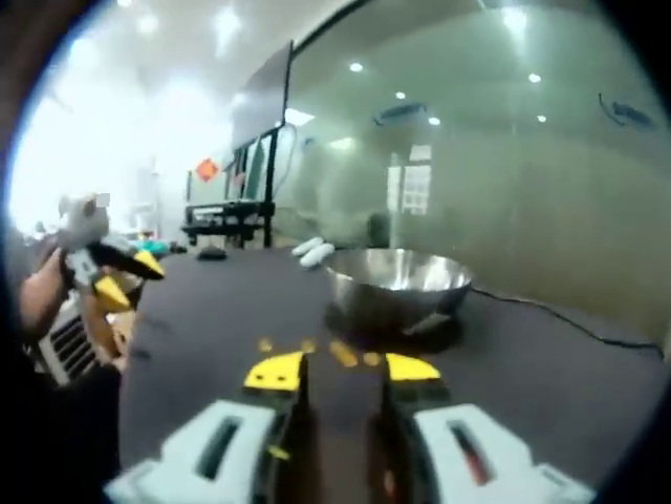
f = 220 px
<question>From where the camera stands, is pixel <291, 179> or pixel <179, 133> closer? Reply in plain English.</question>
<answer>Pixel <291, 179> sits closer.</answer>
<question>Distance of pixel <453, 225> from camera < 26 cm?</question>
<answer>No.</answer>
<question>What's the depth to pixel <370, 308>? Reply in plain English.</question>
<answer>I'd say 21.5 cm.</answer>
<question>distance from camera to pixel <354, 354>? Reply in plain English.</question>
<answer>Depth: 23.2 cm.</answer>
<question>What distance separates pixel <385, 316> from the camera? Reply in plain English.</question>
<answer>I'd estimate 21.0 cm.</answer>
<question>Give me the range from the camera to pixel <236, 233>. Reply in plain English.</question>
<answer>The depth is 158.7 cm.</answer>
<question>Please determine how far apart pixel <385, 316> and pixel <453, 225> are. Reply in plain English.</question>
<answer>46.2 cm or so.</answer>
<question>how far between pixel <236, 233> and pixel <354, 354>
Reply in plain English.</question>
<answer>Roughly 162.9 cm.</answer>
